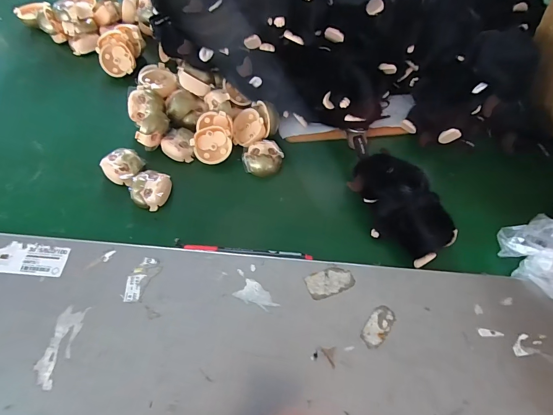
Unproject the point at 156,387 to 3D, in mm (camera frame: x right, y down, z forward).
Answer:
(-105, 158, 287)

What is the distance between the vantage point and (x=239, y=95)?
1.462 ft

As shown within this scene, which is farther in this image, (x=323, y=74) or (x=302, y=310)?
(x=323, y=74)

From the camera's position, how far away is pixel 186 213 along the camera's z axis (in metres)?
0.409

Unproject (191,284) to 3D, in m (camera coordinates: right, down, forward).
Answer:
(-0.084, 0.077, 0.327)

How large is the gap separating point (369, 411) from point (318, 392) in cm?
4.5

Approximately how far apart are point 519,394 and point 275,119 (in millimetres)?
387

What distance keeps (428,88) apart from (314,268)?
0.300m

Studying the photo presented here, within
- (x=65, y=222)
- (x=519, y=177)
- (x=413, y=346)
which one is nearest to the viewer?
(x=413, y=346)

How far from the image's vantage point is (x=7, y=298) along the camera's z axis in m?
0.315

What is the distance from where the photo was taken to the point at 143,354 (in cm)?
30.0

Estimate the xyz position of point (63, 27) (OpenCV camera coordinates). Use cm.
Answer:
(-32.0, -27.0, 49.3)

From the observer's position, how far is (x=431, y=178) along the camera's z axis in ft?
1.575

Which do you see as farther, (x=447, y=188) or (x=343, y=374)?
(x=447, y=188)

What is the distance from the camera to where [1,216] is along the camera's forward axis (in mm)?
376

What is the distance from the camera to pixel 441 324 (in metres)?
0.324

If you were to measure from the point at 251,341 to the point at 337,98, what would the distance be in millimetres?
296

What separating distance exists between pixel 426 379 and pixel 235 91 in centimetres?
39.6

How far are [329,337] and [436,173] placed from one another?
0.304m

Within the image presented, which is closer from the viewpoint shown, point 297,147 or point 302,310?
point 302,310

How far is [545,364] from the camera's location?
0.309 meters

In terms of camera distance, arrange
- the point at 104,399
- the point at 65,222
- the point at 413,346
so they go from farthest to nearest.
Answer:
the point at 65,222 → the point at 413,346 → the point at 104,399

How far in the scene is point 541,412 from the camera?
29.4 cm
